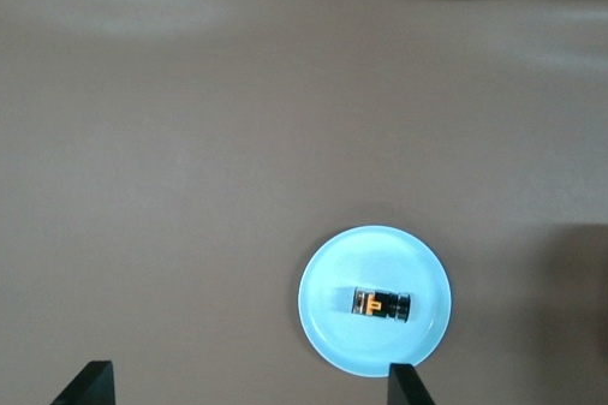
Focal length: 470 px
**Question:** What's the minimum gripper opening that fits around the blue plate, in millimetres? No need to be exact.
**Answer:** 186 millimeters

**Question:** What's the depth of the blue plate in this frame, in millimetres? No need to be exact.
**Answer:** 586 millimeters

